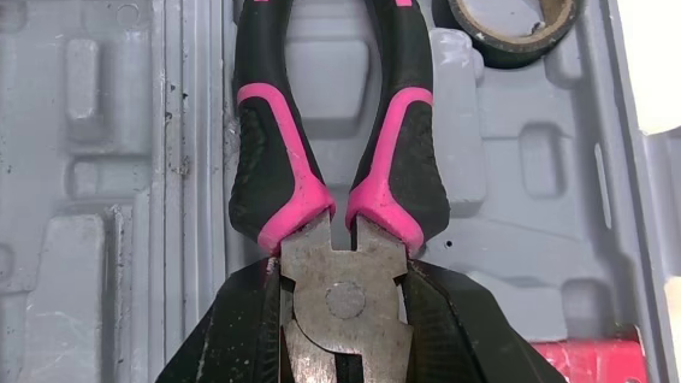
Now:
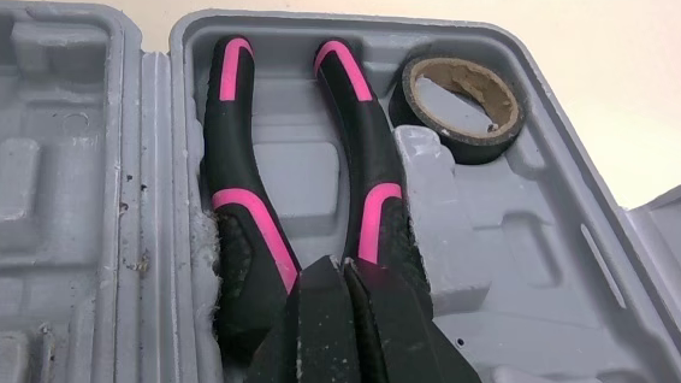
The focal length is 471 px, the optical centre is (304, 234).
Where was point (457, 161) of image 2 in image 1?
[489, 66]
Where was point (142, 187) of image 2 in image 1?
[184, 95]
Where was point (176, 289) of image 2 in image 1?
[211, 187]
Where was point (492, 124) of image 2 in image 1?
[539, 22]
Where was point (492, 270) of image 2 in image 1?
[495, 182]
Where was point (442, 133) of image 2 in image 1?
[476, 36]
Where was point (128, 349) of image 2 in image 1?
[174, 235]
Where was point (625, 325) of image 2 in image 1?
[606, 244]
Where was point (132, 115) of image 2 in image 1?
[174, 18]
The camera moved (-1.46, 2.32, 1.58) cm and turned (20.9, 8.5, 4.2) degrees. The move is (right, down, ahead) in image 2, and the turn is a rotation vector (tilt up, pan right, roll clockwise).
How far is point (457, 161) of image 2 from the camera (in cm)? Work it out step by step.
Same point in image 1: (489, 66)
Lens distortion: small
Corrected for the turn = (489, 66) rotated by (-20.9, -8.5, -4.2) degrees = (398, 238)
Shift in y = 238 - 161 = 77 px
Pixels from centre = 238 - 234 = 4 px
Depth = (focal length * move down - pixels from centre * move ahead) / shift = (471 * 2.32 - 4 * 1.58) / 77 = (1092.72 - 6.32) / 77 = 1086.4 / 77 = 14.1 cm
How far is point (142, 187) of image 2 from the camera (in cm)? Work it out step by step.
Same point in image 1: (184, 95)
Lens distortion: small
Corrected for the turn = (184, 95) rotated by (-20.9, -8.5, -4.2) degrees = (108, 280)
Shift in y = 280 - 187 = 93 px
Pixels from centre = 280 - 234 = 46 px
Depth = (focal length * move down - pixels from centre * move ahead) / shift = (471 * 2.32 - 46 * 1.58) / 93 = (1092.72 - 72.68) / 93 = 1020.04 / 93 = 11.0 cm
